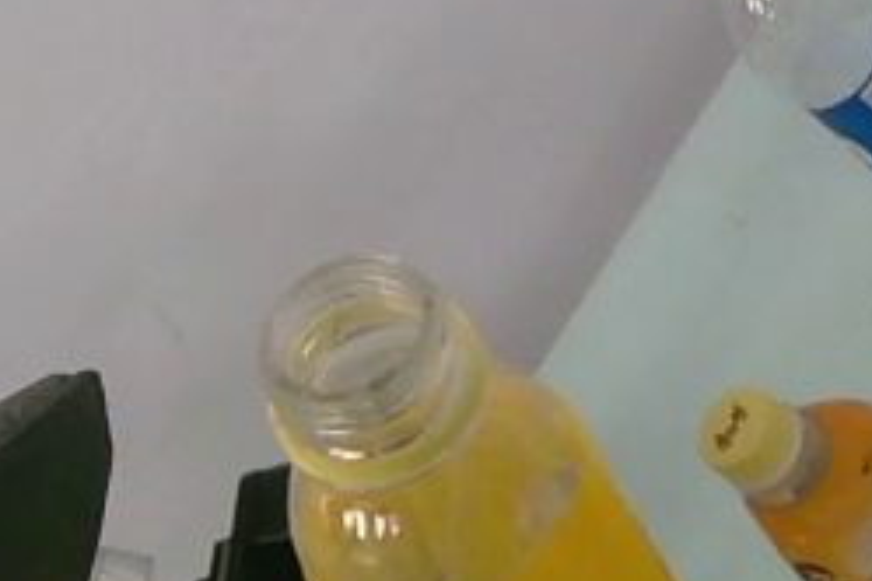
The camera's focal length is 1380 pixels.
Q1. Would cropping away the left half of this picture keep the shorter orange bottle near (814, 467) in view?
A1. yes

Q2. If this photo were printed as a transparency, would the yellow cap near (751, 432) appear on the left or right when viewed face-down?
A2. left

